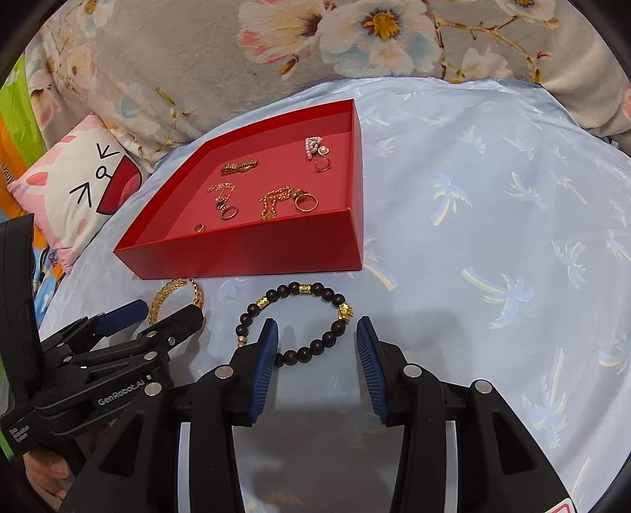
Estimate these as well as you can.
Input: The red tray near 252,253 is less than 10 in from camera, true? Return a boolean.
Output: True
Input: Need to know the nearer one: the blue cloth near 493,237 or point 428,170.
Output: The blue cloth near 493,237.
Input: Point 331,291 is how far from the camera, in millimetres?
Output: Approx. 146 mm.
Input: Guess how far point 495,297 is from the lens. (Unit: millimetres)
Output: Approx. 115 mm.
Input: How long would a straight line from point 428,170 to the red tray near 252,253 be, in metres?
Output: Approx. 0.173 m.
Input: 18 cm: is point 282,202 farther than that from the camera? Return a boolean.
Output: True
